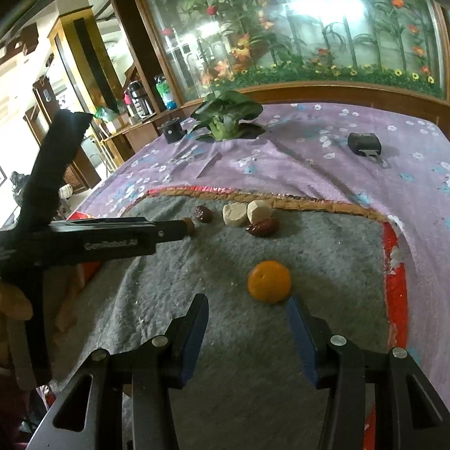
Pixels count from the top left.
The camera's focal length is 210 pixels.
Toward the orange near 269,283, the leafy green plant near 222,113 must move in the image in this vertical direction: down.
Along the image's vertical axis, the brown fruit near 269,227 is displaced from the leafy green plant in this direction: down.
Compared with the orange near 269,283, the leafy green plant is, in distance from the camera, farther.
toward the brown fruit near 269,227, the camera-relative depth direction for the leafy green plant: closer
